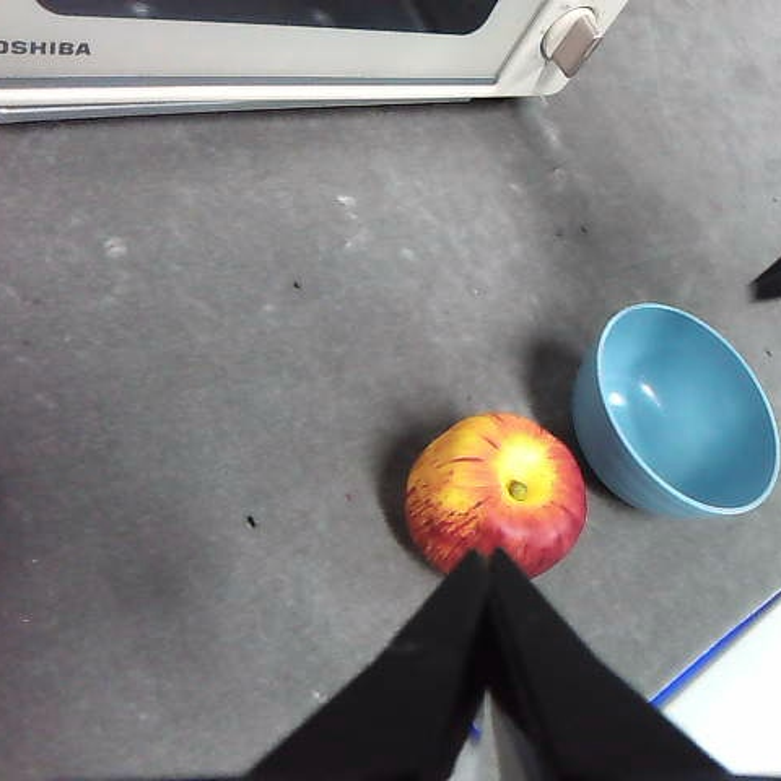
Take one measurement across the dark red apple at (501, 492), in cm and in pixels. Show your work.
Real span ≈ 8.0 cm
Endpoints: (404, 489), (586, 496)
Apparent span = √((586 - 404)² + (496 - 489)²) = 182 px
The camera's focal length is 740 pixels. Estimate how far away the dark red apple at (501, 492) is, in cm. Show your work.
Depth = focal length · real span / apparent span = 740 · 8.0 / 182 = 32.5 cm
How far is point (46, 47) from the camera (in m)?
0.296
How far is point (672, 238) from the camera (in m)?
0.560
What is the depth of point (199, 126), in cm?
38.6
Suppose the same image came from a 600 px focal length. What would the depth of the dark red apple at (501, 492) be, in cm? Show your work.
Depth = focal length · real span / apparent span = 600 · 8.0 / 182 = 26.4 cm
